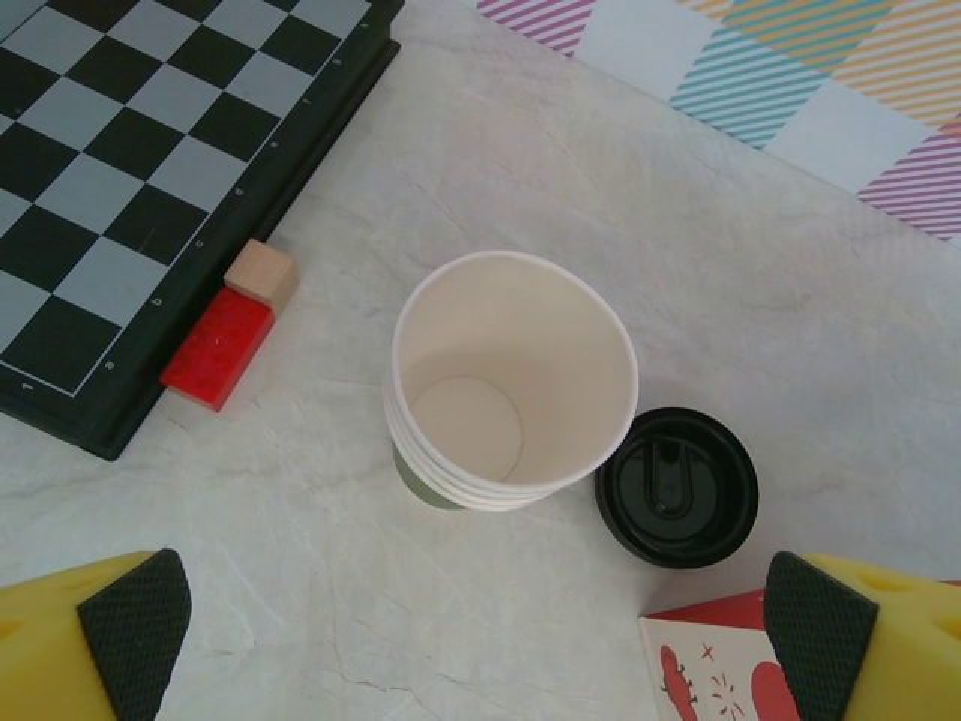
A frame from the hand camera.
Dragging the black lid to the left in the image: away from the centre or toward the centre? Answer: toward the centre
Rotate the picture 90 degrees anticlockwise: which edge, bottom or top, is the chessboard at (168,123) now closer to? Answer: bottom
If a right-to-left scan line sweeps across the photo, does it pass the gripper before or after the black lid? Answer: after
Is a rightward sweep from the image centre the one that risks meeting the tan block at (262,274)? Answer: no
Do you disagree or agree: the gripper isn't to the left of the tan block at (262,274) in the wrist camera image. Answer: agree
